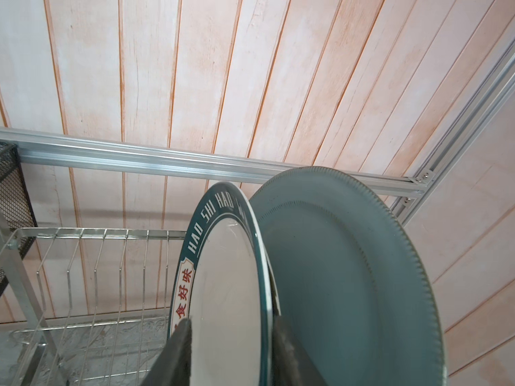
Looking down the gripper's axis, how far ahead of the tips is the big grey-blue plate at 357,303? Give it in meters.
around 0.035 meters
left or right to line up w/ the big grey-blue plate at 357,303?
right
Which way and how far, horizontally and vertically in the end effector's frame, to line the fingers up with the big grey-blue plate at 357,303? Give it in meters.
right 0.078 meters, down 0.028 meters
